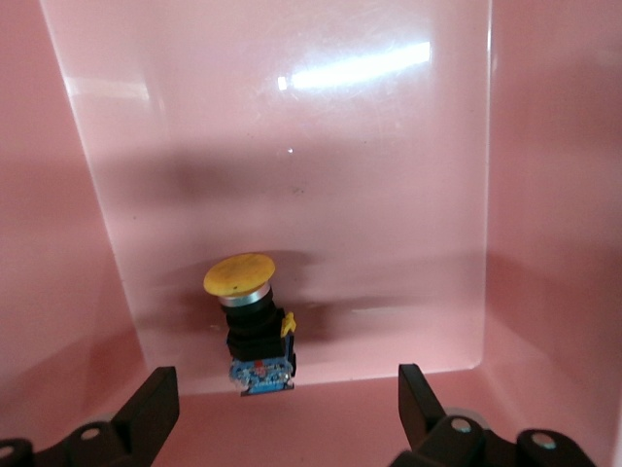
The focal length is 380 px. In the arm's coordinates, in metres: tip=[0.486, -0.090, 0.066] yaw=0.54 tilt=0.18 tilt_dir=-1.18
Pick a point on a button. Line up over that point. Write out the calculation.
Button: at (251, 322)
Spot straight below the gripper: (298, 293)
Gap right in the image ≈ -0.026 m
Gap up in the image ≈ -0.007 m
Image right, in the arm's axes = (cos(yaw), sin(yaw)) = (cos(0.54), sin(0.54)) = (0.858, 0.514)
Image up, in the arm's axes = (-sin(yaw), cos(yaw)) = (-0.514, 0.858)
Move = gap right × image right + gap up × image up = -0.026 × (0.858, 0.514) + (-0.007) × (-0.514, 0.858) = (-0.019, -0.019) m
New position = tip + move = (0.486, -0.090) + (-0.019, -0.019) = (0.467, -0.109) m
Length of the move = √((-0.019)² + (-0.019)²) = 0.027 m
Lined up before moving (within 0.02 m)? 0.027 ≥ 0.02, so no
